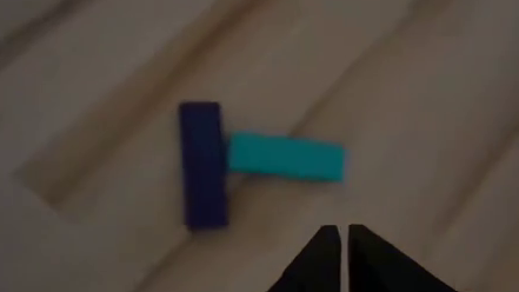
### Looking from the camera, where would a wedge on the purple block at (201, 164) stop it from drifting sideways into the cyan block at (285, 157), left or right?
right

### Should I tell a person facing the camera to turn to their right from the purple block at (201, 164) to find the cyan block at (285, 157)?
no

